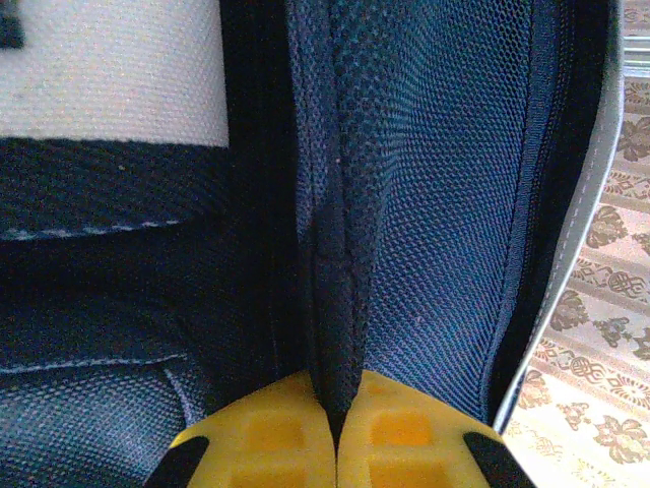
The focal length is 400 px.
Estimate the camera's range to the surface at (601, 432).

57.8 centimetres

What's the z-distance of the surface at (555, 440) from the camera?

61.1 centimetres

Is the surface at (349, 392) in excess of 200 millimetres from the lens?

No

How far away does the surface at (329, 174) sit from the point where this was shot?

6.4 centimetres

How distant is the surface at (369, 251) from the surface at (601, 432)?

70.2 centimetres

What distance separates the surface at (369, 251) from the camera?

6.9 centimetres

